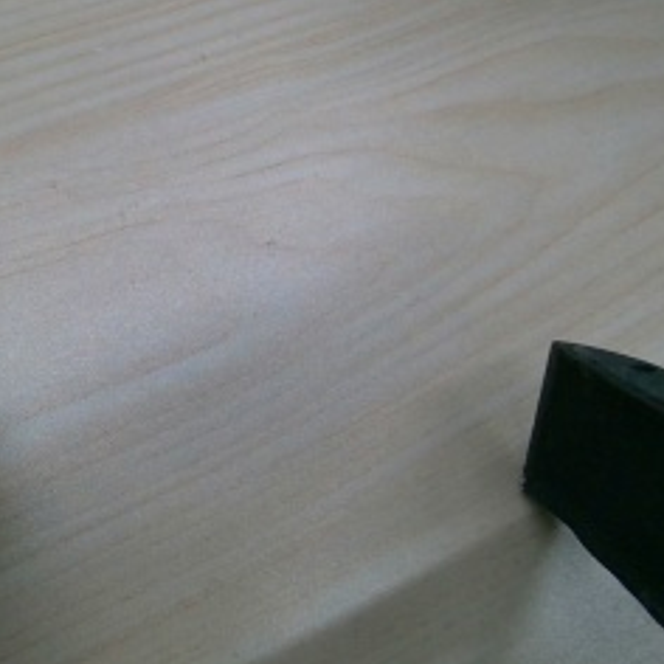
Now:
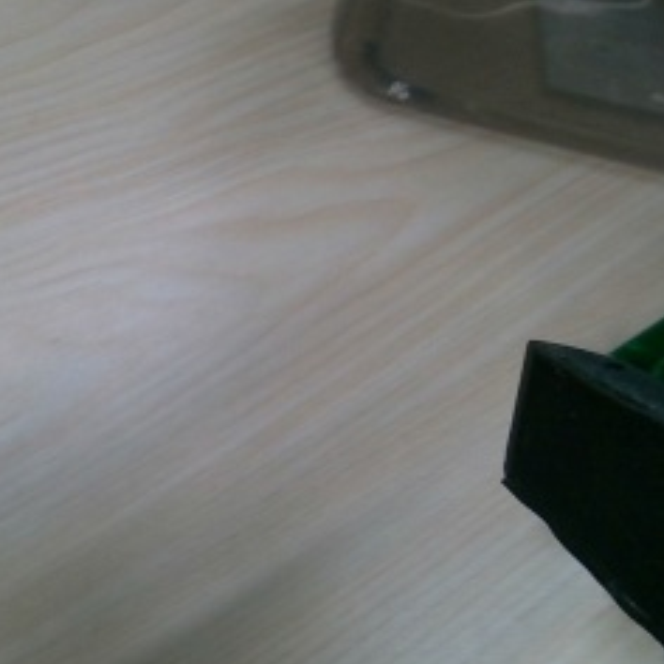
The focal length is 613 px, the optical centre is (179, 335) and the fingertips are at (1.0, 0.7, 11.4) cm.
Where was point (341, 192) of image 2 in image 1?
[631, 68]
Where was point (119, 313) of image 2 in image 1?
[350, 213]
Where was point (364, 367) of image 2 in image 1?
out of view
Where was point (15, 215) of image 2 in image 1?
[205, 91]
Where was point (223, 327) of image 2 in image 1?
[491, 234]
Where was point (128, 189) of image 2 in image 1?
[344, 62]
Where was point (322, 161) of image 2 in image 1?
[598, 29]
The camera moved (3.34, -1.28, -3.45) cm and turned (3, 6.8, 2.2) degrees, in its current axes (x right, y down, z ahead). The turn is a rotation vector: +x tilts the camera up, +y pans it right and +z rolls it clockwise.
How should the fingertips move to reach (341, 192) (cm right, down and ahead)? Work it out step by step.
Match in image 1: (631, 68)
Lens distortion: small
With the camera's turn undone = (631, 68) rotated by (-3, -6.8, -2.2) degrees = (511, 109)
Shift in x = 511 - 341 = 170 px
Pixels from centre = 511 - 179 = 332 px
Depth = (focal length * move right - pixels from centre * move ahead) / shift = (613 * 3.34 - 332 * (-3.45)) / 170 = (2047.42 - (-1145.4)) / 170 = 3192.82 / 170 = 18.8 cm
Right of the camera = (x - centre x) * depth / focal length = (341 - 179) * 18.8 / 613 = 5.0 cm
Down from the camera = (y - centre y) * depth / focal length = (192 - 335) * 18.8 / 613 = -4.4 cm
From the fingertips = (right, down, depth) - fingertips = (5.0, -4.4, 18.8) - (1.0, 0.7, 11.4) = (4.0, -5.1, 7.4) cm
Would the fingertips close on that exact spot? no
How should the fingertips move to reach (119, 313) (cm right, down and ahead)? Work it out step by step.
Match in image 1: (350, 213)
Lens distortion: small
With the camera's turn undone = (350, 213) rotated by (-3, -6.8, -2.2) degrees = (269, 244)
Shift in x = 269 - 119 = 150 px
Pixels from centre = 269 - 179 = 90 px
Depth = (focal length * move right - pixels from centre * move ahead) / shift = (613 * 3.34 - 90 * (-3.45)) / 150 = (2047.42 - (-310.5)) / 150 = 2357.92 / 150 = 15.7 cm
Right of the camera = (x - centre x) * depth / focal length = (119 - 179) * 15.7 / 613 = -1.5 cm
Down from the camera = (y - centre y) * depth / focal length = (313 - 335) * 15.7 / 613 = -0.6 cm
From the fingertips = (right, down, depth) - fingertips = (-1.5, -0.6, 15.7) - (1.0, 0.7, 11.4) = (-2.5, -1.3, 4.3) cm
Would the fingertips close on that exact spot? no
